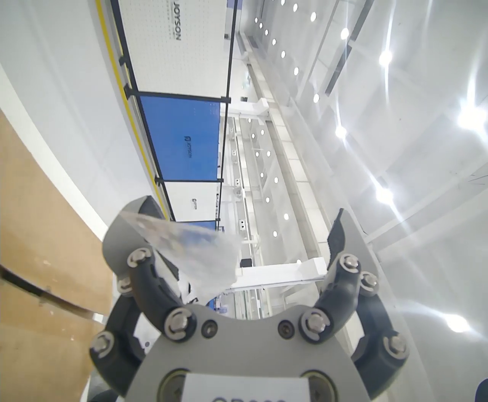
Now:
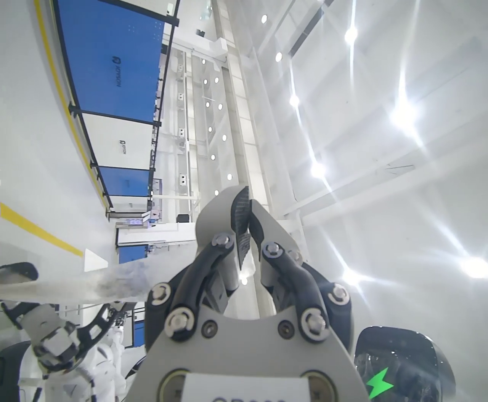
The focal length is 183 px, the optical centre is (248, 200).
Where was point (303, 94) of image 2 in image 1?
[348, 124]
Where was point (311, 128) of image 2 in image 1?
[366, 153]
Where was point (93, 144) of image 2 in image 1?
[172, 204]
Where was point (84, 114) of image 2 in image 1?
[165, 182]
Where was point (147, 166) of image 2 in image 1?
[213, 217]
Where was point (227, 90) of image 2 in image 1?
[272, 138]
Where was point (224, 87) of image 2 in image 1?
[270, 136]
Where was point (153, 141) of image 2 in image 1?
[217, 195]
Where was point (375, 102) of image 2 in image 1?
[433, 113]
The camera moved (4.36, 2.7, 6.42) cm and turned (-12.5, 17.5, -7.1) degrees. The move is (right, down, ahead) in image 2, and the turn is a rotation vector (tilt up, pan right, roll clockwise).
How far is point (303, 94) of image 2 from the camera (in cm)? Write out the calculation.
In image 1: (348, 124)
Lens distortion: small
Corrected for the turn = (348, 124) rotated by (12.5, -17.5, 7.1) degrees = (301, 95)
Shift in x = 301 − 303 = -2 px, too small to triangulate
Depth ≈ 816.2 cm
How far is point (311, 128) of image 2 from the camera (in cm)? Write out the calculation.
In image 1: (366, 153)
Lens distortion: small
Corrected for the turn = (366, 153) rotated by (12.5, -17.5, 7.1) degrees = (310, 128)
Shift in x = 310 − 311 = -1 px, too small to triangulate
Depth ≈ 794.2 cm
